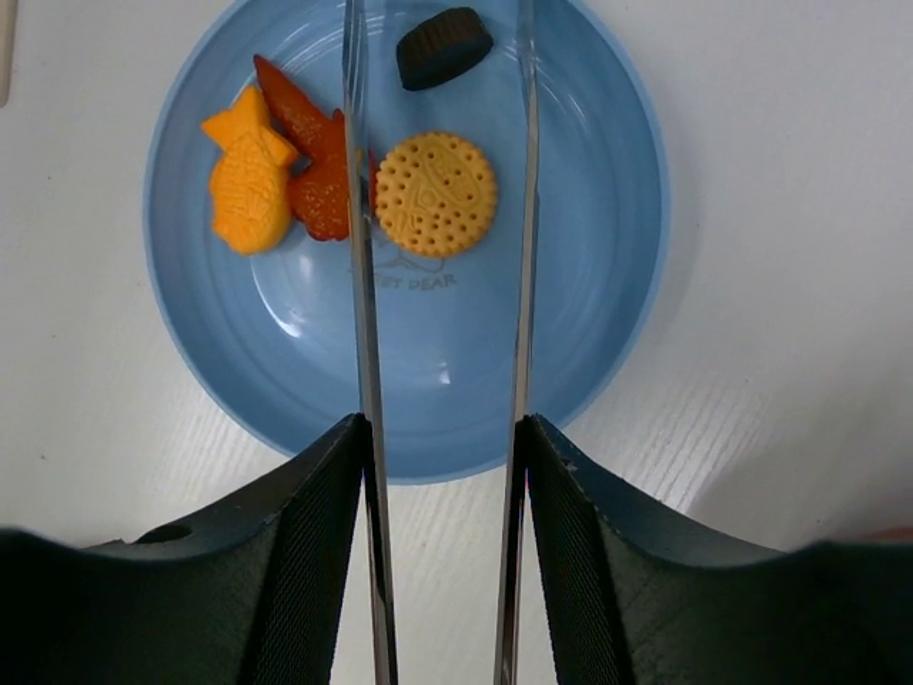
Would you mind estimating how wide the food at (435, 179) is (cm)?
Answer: Something like 4.6 centimeters.
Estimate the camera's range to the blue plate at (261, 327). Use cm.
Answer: Around 23.8 centimeters.
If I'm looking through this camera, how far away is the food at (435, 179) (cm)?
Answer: It's about 21.4 centimeters away.
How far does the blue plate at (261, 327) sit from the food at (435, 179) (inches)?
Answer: Around 3.8 inches, point to point.
